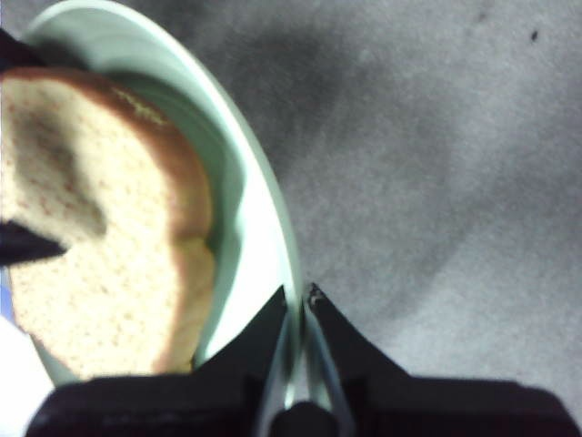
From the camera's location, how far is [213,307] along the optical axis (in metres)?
0.169

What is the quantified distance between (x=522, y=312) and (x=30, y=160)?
0.223 metres

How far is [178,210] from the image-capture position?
142 mm

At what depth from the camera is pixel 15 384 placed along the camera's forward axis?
0.303 meters

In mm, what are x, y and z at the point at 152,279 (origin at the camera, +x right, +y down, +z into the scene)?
(-54, 23, 152)

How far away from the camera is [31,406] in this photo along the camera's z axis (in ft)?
0.984

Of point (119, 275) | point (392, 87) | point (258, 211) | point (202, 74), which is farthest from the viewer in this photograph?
point (392, 87)

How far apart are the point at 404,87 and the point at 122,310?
0.164 meters

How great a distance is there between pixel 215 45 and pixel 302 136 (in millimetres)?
75

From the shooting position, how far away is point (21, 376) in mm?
301

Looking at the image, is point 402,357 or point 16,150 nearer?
point 16,150

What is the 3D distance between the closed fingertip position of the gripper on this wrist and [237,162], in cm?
5.1

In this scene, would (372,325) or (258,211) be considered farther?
(372,325)

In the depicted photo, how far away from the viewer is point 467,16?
19.2 centimetres

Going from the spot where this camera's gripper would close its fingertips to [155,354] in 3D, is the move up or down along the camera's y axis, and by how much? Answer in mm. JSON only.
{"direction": "down", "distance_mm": 28}

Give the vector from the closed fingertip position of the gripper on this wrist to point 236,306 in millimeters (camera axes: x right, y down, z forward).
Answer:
(-24, 9, 25)

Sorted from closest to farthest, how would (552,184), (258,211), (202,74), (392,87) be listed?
(202,74)
(258,211)
(552,184)
(392,87)

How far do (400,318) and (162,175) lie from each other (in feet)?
0.447

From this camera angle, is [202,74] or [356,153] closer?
[202,74]

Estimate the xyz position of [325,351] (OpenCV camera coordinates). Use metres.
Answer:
(0.006, 0.029, 0.090)

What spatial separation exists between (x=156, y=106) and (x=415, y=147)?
0.397 feet

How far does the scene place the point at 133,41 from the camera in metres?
0.142

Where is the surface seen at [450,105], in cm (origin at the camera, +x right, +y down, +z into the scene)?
(7.2, -5.3, 19.6)

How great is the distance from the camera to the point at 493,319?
0.193 m

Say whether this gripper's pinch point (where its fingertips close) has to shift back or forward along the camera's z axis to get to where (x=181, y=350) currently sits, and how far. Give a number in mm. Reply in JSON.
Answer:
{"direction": "forward", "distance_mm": 32}

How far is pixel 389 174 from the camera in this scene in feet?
0.677

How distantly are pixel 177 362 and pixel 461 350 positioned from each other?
13.1 centimetres
